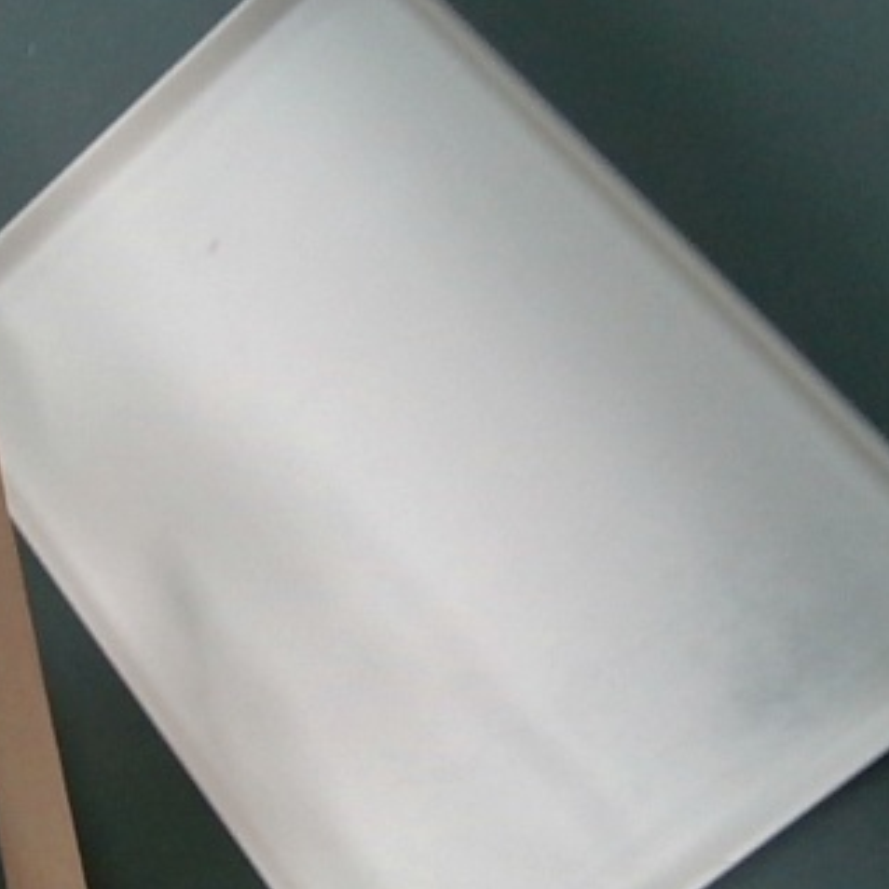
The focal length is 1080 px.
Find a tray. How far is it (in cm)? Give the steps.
Location: (501, 571)
Edge pixels: (152, 94), (733, 859)
Size in the image = sqrt((733 - 152)^2 + (859 - 94)^2) = 961 px
Real size ≈ 38.1 cm
Distance = focal length * real size / size in the image = 1080 * 38.1 / 961 = 42.8 cm
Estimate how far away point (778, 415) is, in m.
0.385
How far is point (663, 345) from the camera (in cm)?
39.8
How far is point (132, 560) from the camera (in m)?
0.447
